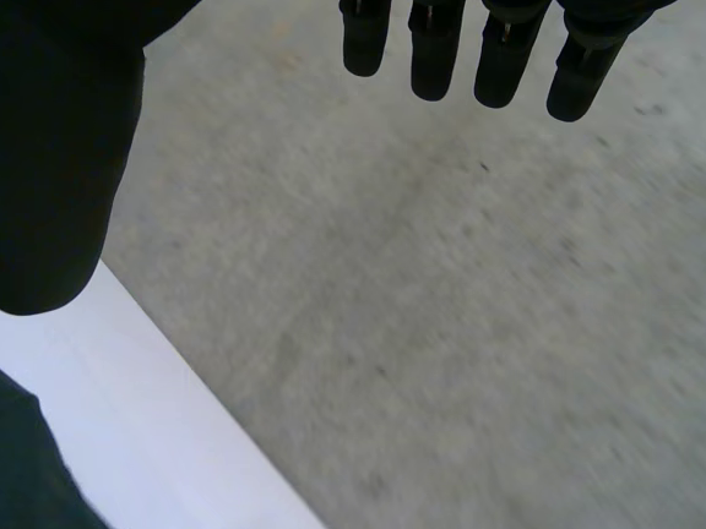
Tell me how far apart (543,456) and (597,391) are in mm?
83

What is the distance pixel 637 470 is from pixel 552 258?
21.5 cm

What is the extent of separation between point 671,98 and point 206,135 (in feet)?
1.948

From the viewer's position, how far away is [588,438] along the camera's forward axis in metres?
0.465

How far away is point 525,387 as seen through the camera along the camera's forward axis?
0.494 meters

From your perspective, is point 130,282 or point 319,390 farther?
point 130,282

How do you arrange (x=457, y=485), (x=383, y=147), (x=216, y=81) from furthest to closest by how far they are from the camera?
(x=216, y=81)
(x=383, y=147)
(x=457, y=485)

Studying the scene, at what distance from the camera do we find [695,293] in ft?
1.523

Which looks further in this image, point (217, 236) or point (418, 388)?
point (217, 236)

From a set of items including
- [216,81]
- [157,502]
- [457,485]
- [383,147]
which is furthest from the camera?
[216,81]

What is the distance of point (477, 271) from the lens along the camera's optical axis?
53.9 cm

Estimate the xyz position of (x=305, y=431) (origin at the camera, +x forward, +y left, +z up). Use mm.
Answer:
(561, 55, -195)

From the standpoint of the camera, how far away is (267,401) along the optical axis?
58.6 cm

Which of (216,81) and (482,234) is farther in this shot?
(216,81)

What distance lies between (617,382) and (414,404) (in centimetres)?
20.1

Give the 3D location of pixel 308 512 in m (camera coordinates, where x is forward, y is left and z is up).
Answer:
(0.524, 0.049, -0.272)

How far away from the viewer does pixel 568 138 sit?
1.771 ft

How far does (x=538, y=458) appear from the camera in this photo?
1.558 feet

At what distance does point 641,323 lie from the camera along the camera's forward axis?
0.473m

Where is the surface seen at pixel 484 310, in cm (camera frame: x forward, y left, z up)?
(52.6, -14.3, -5.0)

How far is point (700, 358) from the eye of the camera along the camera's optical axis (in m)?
0.450

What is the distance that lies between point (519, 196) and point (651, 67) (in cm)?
19.6

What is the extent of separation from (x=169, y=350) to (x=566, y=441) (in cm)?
47.8
